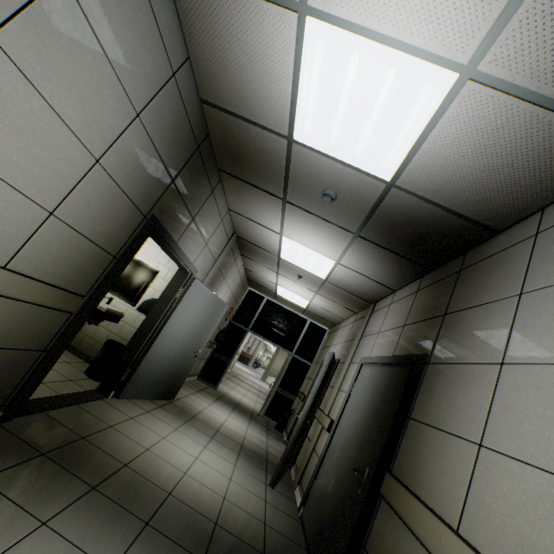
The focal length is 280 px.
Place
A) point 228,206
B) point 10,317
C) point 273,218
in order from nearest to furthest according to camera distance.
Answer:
point 10,317 < point 273,218 < point 228,206

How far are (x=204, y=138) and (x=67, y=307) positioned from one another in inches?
85.5

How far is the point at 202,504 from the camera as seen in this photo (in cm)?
269

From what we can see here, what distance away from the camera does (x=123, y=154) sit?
2.19 m

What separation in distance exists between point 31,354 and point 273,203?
2.95 m

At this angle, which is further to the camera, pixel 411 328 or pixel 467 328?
pixel 411 328

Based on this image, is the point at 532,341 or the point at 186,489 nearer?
the point at 532,341

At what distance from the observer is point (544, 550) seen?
1048 mm

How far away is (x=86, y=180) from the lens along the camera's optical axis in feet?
6.57

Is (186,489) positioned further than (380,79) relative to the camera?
Yes

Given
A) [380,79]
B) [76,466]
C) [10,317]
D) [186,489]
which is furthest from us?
[186,489]

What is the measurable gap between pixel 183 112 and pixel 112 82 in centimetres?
82

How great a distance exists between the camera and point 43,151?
166 cm

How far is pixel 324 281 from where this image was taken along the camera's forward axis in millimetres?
5461

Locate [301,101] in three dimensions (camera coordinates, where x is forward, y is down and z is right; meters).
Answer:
(2.16, -1.37, 0.19)

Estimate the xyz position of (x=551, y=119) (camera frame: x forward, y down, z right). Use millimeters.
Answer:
(1506, -859, 1494)

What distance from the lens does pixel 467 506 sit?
4.68 feet

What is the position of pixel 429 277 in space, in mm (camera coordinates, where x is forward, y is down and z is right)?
(3326, 5, 1835)

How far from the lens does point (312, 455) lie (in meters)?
4.25

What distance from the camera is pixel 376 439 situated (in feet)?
8.59

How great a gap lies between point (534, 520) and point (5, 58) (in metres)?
3.10

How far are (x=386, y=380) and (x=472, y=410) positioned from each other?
4.50ft

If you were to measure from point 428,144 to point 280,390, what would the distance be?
7.89m
